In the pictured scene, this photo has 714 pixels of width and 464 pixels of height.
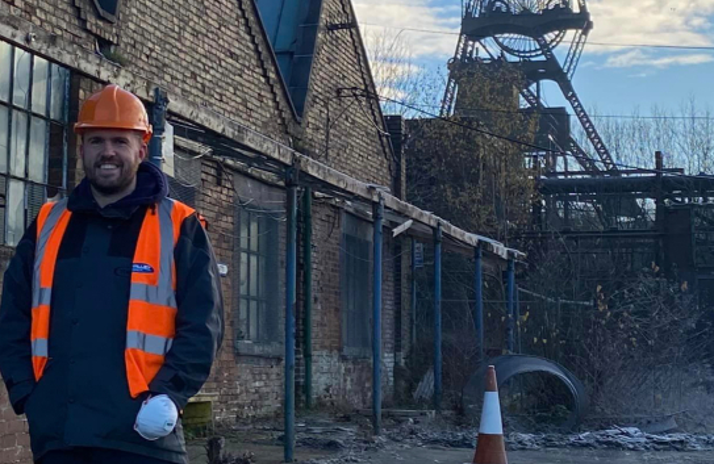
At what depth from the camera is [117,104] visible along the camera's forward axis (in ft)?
11.4

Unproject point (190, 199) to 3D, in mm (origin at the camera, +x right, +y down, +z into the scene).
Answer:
(-1680, -331, 11374)

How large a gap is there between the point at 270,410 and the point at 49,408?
11.0 m

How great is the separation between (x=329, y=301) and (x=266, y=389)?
8.82 feet

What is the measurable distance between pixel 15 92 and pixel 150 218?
517 cm

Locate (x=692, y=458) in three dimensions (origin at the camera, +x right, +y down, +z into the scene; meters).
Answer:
(3.47, 2.34, 11.83)

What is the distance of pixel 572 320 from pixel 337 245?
3.79 metres

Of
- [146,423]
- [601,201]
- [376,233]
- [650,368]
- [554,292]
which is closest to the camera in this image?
[146,423]

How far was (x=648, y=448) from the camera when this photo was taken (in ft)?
41.4

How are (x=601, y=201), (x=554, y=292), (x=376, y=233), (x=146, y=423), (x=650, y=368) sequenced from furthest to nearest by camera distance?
(x=601, y=201)
(x=554, y=292)
(x=650, y=368)
(x=376, y=233)
(x=146, y=423)

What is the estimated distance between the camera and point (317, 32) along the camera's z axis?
16.8 m

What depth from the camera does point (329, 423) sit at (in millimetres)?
13758

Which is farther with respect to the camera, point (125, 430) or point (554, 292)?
point (554, 292)

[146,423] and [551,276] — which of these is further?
[551,276]

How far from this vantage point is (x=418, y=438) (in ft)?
42.1

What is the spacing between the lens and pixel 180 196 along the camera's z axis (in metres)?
10.9

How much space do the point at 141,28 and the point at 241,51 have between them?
8.97ft

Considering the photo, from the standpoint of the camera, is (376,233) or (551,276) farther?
(551,276)

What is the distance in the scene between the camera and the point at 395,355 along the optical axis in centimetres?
1916

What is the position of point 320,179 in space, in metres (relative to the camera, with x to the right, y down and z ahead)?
(-0.35, -0.49, 10.65)

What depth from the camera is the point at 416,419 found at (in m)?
14.9

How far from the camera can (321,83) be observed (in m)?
16.8

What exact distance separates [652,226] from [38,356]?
71.9 ft
